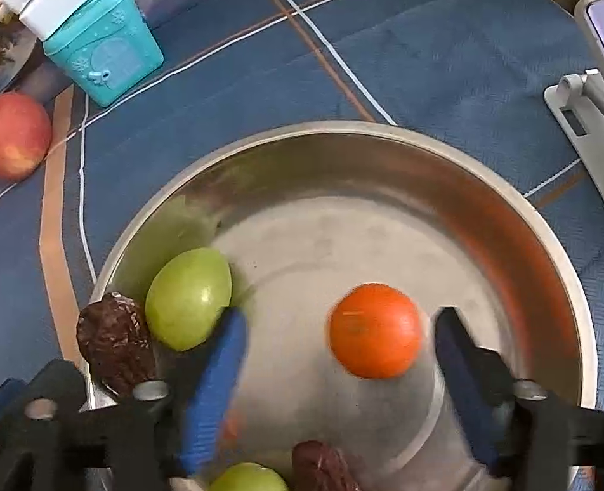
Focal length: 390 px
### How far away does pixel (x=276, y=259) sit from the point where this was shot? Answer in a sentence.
In camera coordinates, pixel (x=276, y=259) has a depth of 19.5 centimeters.

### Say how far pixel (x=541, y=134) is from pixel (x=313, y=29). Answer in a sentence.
From pixel (x=541, y=134) to pixel (x=313, y=29) it is 17.3 centimeters.

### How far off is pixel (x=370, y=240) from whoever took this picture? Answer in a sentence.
The estimated depth of pixel (x=370, y=240) from the camera is 18.5 centimeters.

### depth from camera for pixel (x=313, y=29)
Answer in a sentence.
The range from the camera to pixel (x=313, y=29) is 25.0 centimeters.

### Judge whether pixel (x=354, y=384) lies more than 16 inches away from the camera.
No

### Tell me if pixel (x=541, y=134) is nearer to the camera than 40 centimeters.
Yes

